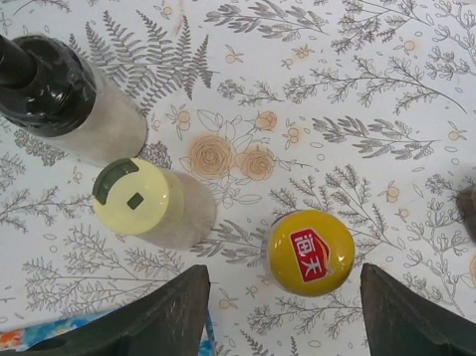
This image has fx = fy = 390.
> what's the forward distance to the white black-capped bottle seen at [44, 88] from the fingertips along the tool axis
Give it in millimeters. Just the number.
124
> Distance from the end of the fingers to the yellow-capped bottle seen at [310, 249], please. Give it in millimeters. Just the number.
15
> How far across, left or right, is the white black-capped bottle seen at [44, 88] from the jaws in millimeters? Just the number. Positive means right.
-141
